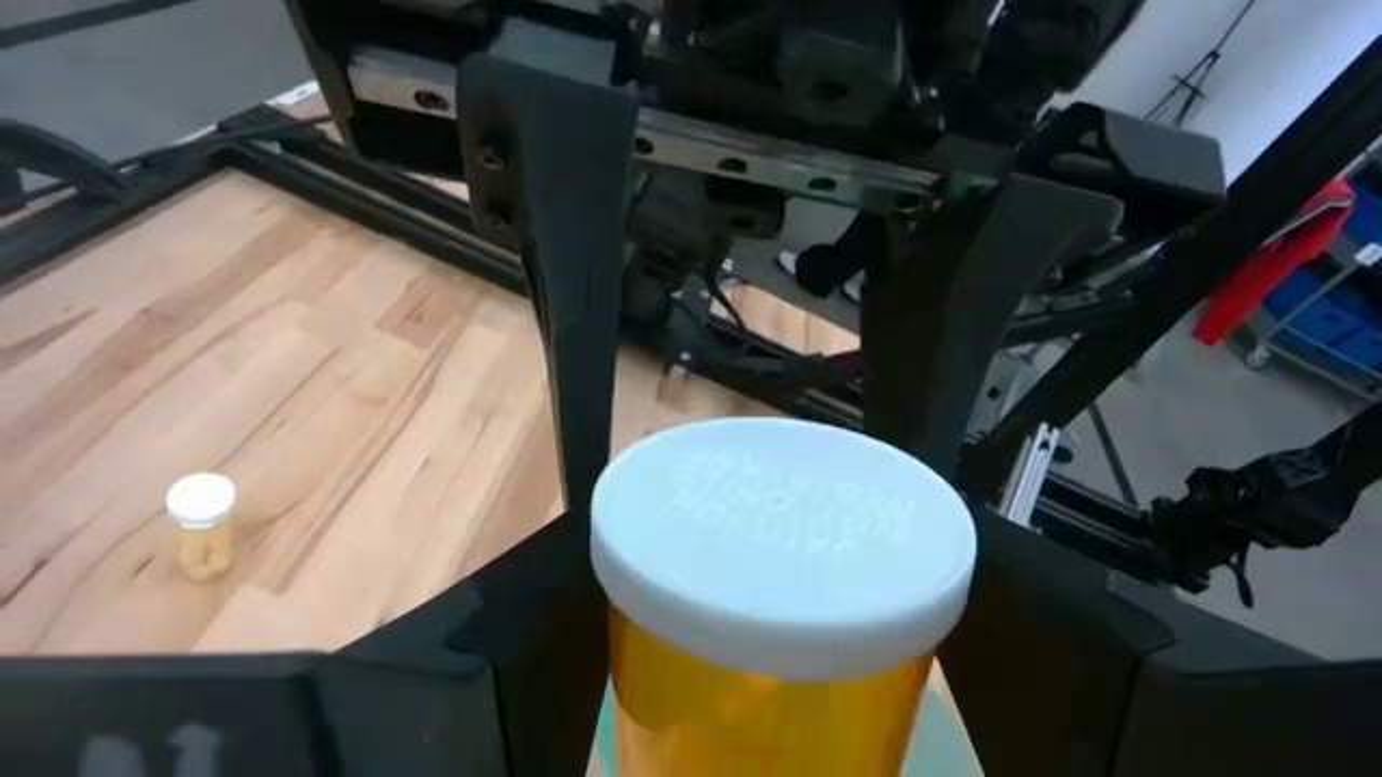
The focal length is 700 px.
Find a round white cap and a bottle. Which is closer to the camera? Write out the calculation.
Round white cap: at (784, 536), depth ≈ 7.6 cm
Bottle: at (199, 499), depth ≈ 32.7 cm
Comparison: 7.6 < 32.7
Answer: round white cap
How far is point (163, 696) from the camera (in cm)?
3.6
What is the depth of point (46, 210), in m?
0.46
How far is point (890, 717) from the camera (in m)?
0.07
